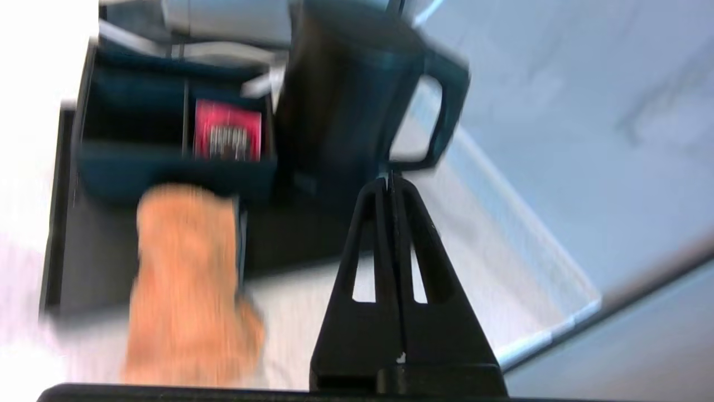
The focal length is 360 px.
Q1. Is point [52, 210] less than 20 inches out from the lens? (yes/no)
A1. yes

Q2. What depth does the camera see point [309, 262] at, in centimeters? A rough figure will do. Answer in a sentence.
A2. In this image, the depth of point [309, 262] is roughly 35 centimeters.

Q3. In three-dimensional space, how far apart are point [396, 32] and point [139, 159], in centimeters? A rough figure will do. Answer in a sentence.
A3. distance from point [396, 32] to point [139, 159] is roughly 23 centimeters

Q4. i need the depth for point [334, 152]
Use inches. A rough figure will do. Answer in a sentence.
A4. In this image, the depth of point [334, 152] is roughly 13 inches.

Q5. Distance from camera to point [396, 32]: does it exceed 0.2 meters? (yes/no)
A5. yes

